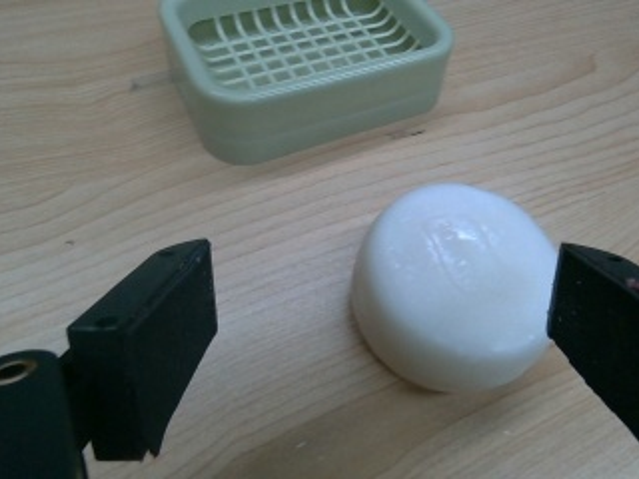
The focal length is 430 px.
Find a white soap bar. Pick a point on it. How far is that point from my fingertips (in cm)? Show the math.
Where the fingertips would meet: pixel (379, 264), depth ≈ 11.2 cm
White soap bar: pixel (456, 286), depth ≈ 12.7 cm
Ahead = object depth - fingertip depth = 12.7 - 11.2 = 1.5 cm
Right of the fingertips ≈ 2.4 cm
Down from the fingertips ≈ 0.7 cm
Distance = √(ahead² + right² + down²) = √(1.5² + 2.4² + 0.7²) = 2.9 cm
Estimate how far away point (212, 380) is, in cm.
13.9
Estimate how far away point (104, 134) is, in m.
0.188
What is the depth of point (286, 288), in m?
0.159
